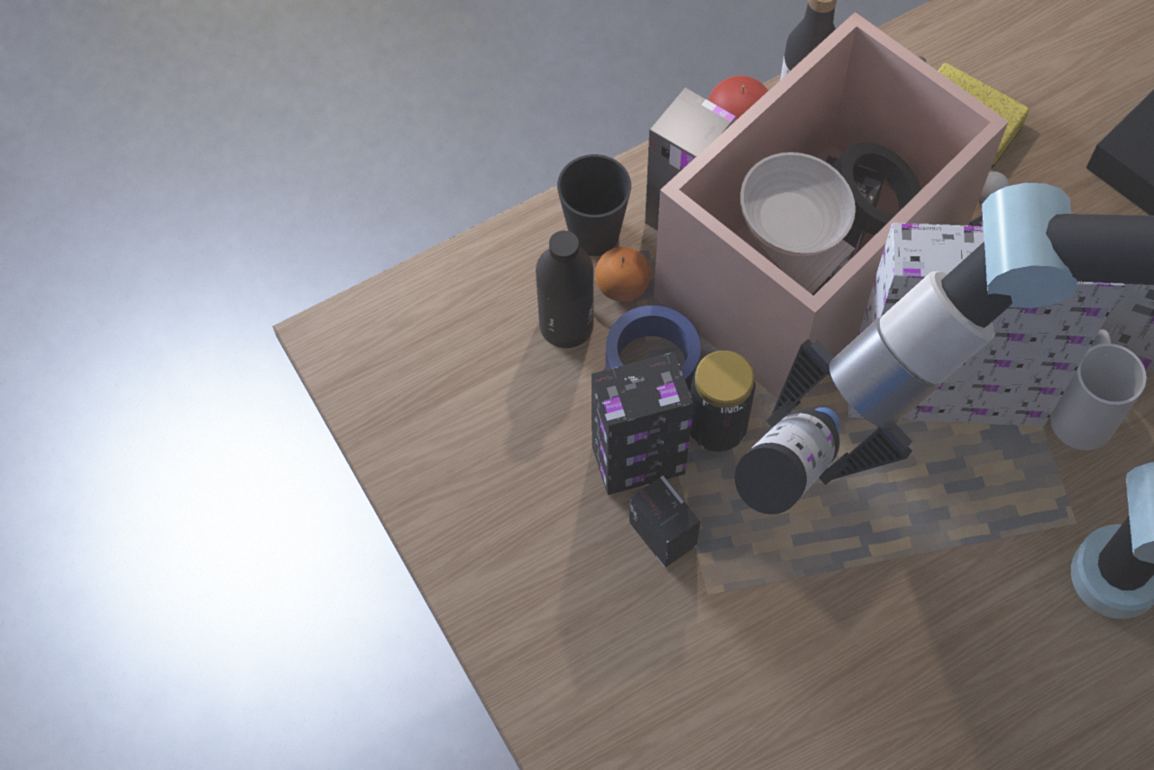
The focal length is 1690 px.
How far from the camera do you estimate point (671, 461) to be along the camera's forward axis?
68.18 inches

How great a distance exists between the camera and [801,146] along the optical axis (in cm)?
187.7

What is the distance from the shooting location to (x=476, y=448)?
1.79 meters

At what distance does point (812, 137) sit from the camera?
1.89 m

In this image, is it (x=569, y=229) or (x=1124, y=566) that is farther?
(x=569, y=229)

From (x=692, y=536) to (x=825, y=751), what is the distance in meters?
0.25

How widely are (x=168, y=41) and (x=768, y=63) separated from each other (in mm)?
1133

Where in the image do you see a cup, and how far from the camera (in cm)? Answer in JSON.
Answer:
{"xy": [594, 196], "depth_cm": 188.5}

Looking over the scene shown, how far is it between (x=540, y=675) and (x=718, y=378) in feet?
1.13

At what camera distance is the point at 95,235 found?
9.878ft

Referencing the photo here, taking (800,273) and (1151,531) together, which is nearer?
(1151,531)

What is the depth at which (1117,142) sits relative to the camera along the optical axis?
1.89 m

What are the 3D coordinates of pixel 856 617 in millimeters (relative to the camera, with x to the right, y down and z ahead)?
(283, 235, 1707)

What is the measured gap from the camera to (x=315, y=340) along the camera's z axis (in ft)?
6.07

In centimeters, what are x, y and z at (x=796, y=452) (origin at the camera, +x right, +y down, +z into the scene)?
(18.2, 5.6, 140.1)

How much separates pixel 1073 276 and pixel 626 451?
1.693 feet

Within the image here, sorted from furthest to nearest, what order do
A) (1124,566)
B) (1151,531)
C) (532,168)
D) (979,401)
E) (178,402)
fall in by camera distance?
(532,168) > (178,402) > (979,401) > (1124,566) > (1151,531)

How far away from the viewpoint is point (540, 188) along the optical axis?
3.04 meters

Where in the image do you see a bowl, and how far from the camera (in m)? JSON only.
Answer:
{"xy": [797, 204], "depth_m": 1.739}
